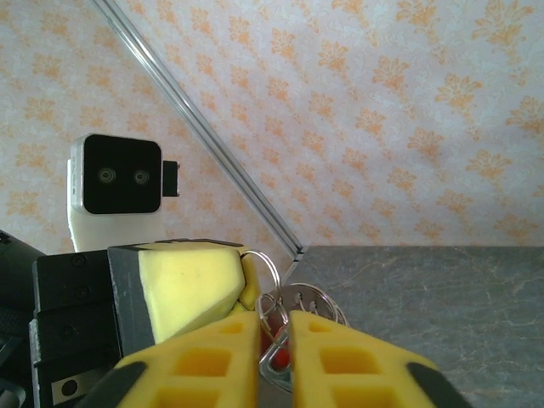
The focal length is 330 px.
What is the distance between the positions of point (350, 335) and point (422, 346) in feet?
1.684

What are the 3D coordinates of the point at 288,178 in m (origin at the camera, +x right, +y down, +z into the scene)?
(0.032, -0.056, 0.804)

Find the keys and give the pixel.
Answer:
(277, 353)

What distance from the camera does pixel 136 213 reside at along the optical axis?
182mm

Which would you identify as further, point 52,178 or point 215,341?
point 52,178

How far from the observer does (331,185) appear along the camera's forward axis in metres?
0.733

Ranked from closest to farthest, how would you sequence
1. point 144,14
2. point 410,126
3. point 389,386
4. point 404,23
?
point 389,386 < point 404,23 < point 410,126 < point 144,14

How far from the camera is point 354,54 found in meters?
0.497

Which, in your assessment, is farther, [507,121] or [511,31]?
[507,121]

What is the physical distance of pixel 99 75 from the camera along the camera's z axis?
0.727 meters

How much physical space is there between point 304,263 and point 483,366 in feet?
1.609

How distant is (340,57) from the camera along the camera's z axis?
0.514 m

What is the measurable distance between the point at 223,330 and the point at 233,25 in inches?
24.48

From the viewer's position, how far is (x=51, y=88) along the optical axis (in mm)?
670

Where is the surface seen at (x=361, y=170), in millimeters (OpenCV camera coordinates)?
(168, -60, 647)

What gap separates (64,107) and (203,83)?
292 millimetres

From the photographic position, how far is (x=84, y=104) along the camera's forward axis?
0.704m

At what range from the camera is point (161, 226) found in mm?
191
